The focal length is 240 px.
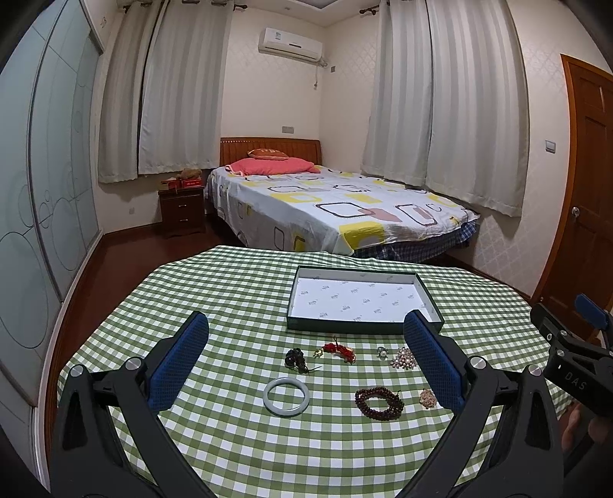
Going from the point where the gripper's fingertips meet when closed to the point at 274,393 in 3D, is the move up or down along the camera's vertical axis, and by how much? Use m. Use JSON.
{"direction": "down", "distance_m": 0.183}

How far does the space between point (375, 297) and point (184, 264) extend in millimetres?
536

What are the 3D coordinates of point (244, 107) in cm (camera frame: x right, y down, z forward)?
(-71.2, -159.3, 229.6)

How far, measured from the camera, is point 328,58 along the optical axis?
240.3 cm

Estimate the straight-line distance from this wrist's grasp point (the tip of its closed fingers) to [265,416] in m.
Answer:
0.245

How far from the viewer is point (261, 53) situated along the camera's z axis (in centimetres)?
207.2

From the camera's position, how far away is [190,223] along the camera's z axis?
6.876ft

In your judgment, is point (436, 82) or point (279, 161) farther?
point (279, 161)

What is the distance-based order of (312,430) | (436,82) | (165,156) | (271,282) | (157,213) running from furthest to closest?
(157,213), (165,156), (436,82), (271,282), (312,430)

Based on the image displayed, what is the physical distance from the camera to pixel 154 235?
2.071 m

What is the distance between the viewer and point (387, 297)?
544 millimetres

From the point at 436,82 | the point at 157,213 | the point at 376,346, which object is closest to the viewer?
the point at 376,346

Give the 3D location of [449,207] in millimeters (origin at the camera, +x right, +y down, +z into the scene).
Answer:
(1017, -287, 1449)

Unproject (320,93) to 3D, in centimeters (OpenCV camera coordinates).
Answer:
(18.7, -208.0, 270.2)

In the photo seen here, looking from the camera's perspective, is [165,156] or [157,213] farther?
[157,213]

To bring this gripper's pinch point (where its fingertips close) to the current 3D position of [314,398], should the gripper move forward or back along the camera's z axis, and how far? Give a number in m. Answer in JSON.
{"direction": "forward", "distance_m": 0.167}

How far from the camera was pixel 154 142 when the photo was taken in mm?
1780

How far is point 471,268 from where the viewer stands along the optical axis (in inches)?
62.76

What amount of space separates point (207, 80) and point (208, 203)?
1.367m

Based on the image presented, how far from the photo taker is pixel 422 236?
1.068 m

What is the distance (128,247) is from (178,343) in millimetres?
2375

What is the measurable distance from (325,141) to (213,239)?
189.9 cm

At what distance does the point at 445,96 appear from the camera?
4.503 ft

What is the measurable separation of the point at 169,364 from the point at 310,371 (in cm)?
32.3

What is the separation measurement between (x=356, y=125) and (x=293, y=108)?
0.848m

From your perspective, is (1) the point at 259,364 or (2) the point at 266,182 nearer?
(1) the point at 259,364

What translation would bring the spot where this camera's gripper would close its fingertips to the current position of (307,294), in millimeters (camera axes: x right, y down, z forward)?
(1, 75, 419)
